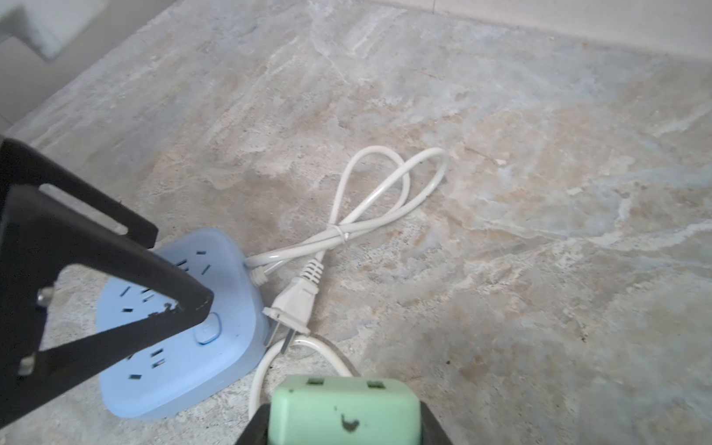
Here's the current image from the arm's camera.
is the spot at [191, 79] behind the spot at [530, 116] depth-wise
(yes/no)
Answer: Yes
depth from camera for the spot at [662, 105]
(in cm)
Answer: About 27.2 cm
What's the distance to the spot at [361, 115] from the camera position (cm)?
Answer: About 29.6 cm
Which one is more in the foreground, the spot at [408, 196] or the spot at [180, 341]?
Answer: The spot at [180, 341]
Distance of the spot at [113, 425] from the lens (cm)?
Answer: About 16.8 cm
For the log: distance between the spot at [530, 116] and the spot at [662, 105] (cm)?
Answer: About 9.8 cm
